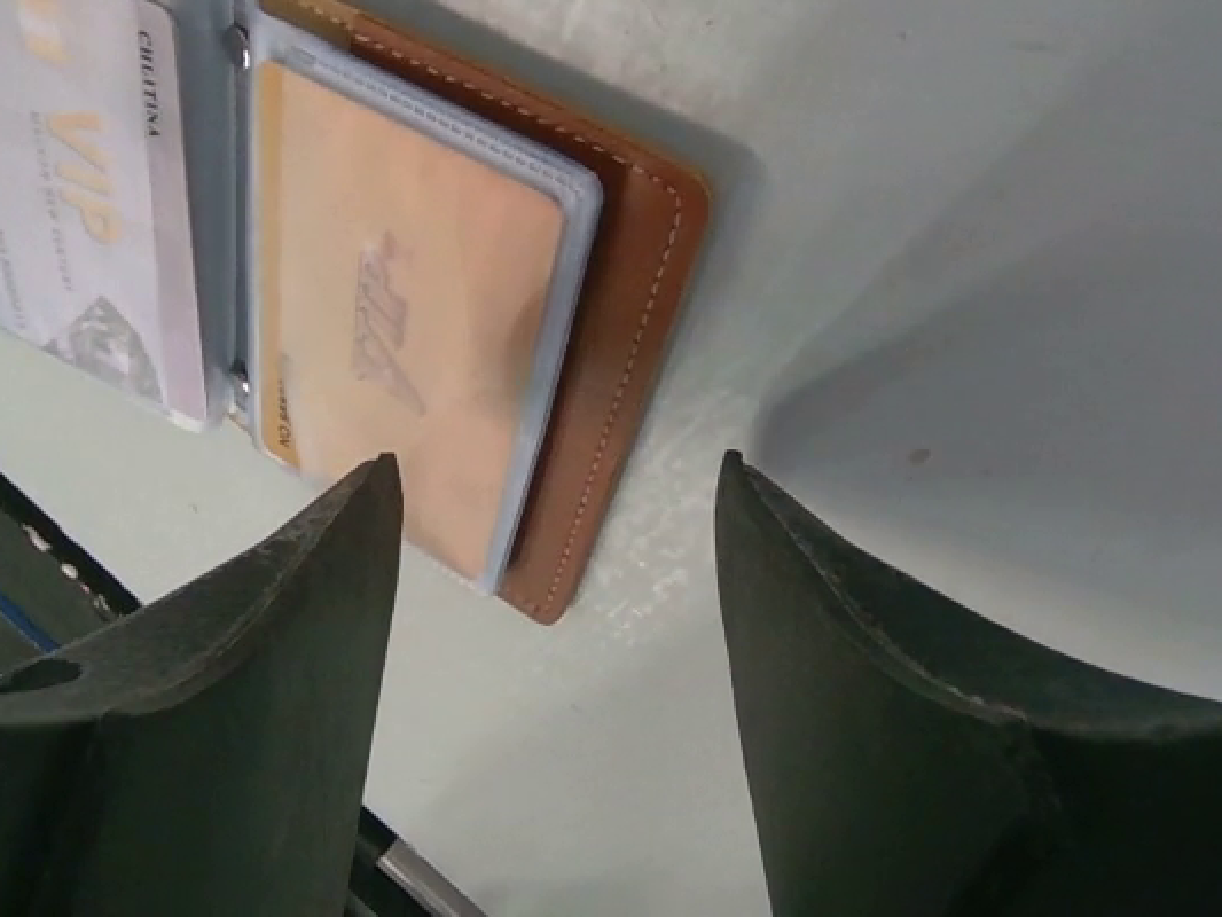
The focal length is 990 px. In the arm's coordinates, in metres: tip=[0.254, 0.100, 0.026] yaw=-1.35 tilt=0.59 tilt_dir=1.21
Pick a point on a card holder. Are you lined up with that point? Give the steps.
Card holder: at (654, 212)
Spot straight below the gripper: (595, 433)
Error right in the image ≈ 0.008 m
Error up in the image ≈ 0.041 m
Image right, in the arm's axes = (cos(yaw), sin(yaw)) = (cos(-1.35), sin(-1.35)) = (0.219, -0.976)
Image up, in the arm's axes = (-sin(yaw), cos(yaw)) = (0.976, 0.219)
Move = error right × image right + error up × image up = 0.008 × (0.219, -0.976) + 0.041 × (0.976, 0.219) = (0.042, 0.001) m
New position = tip + move = (0.254, 0.100) + (0.042, 0.001) = (0.296, 0.101) m
Distance to move = √(0.042² + 0.001²) = 0.042 m
Lined up (within 0.02 m)? 0.042 ≥ 0.02, so no
